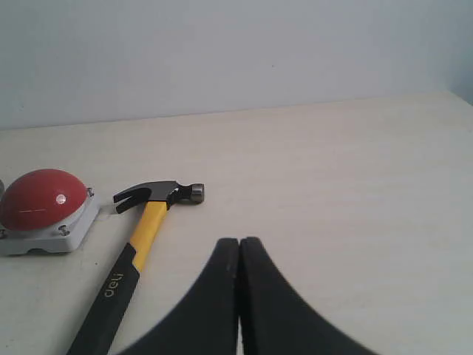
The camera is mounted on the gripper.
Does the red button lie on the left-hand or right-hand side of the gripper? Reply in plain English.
In this image, the red button sits on the gripper's left.
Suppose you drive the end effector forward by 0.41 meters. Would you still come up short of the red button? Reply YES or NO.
NO
